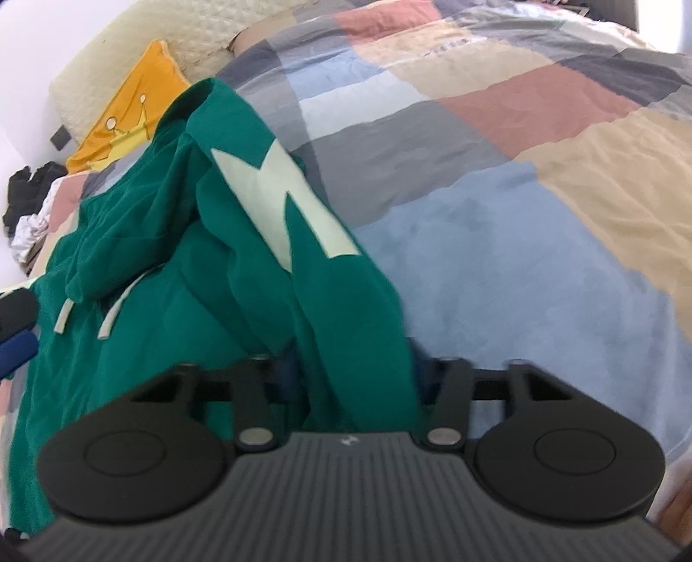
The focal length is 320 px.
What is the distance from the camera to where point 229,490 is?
4.1cm

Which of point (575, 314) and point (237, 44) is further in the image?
point (237, 44)

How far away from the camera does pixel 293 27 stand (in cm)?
63.5

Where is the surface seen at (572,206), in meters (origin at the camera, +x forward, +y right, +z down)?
(0.177, 0.147, -0.040)

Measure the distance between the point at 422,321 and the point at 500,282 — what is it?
0.049 metres

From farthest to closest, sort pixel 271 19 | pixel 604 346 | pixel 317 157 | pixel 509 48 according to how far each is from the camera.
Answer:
pixel 271 19
pixel 509 48
pixel 317 157
pixel 604 346

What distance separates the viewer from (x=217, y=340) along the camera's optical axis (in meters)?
0.171

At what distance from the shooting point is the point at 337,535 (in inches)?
1.35

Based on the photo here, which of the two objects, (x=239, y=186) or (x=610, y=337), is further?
(x=239, y=186)

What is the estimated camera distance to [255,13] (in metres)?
0.779

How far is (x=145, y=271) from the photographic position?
10.29 inches

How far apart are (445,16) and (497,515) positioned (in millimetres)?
893

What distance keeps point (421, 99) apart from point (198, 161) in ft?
0.936

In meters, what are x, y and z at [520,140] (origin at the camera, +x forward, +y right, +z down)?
(0.252, 0.153, -0.117)

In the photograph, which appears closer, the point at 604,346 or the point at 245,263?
the point at 604,346

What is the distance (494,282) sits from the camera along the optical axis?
0.169 metres

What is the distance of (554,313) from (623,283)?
0.049 m

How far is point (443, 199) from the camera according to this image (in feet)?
0.734

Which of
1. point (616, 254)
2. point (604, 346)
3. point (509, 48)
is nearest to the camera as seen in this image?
point (604, 346)

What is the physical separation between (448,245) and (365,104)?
0.304 m

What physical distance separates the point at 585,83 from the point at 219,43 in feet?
3.480

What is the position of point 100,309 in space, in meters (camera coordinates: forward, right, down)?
(0.258, -0.268, 0.045)

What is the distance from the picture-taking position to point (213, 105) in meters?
0.272
